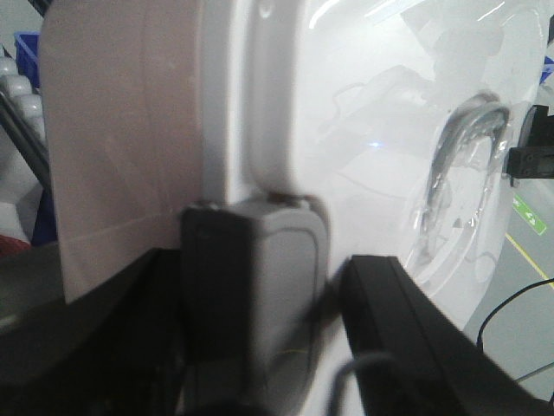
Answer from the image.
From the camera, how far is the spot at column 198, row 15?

Its depth is about 8.7 centimeters.

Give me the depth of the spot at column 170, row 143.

Close to 9.9 centimeters.

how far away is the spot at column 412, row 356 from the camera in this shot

Approximately 7.3 centimeters.

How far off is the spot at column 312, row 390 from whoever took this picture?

It's about 11.9 centimeters away.

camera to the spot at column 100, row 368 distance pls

Depth: 6.6 centimeters.

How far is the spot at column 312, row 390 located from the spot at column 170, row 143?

~7.7 centimeters

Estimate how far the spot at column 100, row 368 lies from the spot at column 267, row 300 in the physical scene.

It comes to 3.6 centimeters.

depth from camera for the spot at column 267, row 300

Estimated at 9.0 centimeters.

